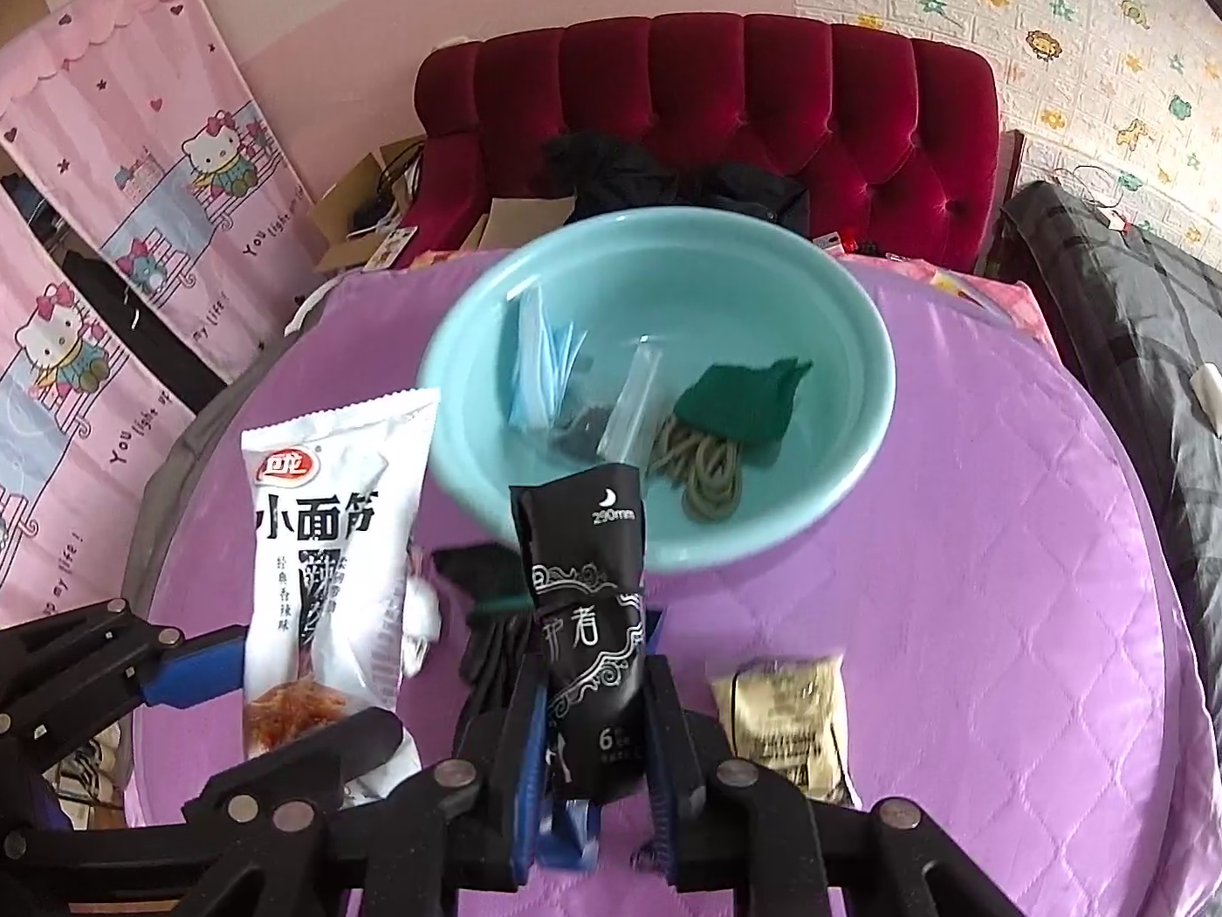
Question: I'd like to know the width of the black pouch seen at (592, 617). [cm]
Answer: roughly 2.3 cm

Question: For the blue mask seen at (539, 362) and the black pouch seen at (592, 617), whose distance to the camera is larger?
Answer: the blue mask

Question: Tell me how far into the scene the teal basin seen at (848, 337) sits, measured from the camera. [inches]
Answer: roughly 10.8 in

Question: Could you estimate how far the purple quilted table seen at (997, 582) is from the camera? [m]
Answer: roughly 0.262 m

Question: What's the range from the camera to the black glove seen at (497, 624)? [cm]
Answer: roughly 28.9 cm

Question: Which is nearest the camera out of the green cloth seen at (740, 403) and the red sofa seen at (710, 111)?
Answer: the green cloth

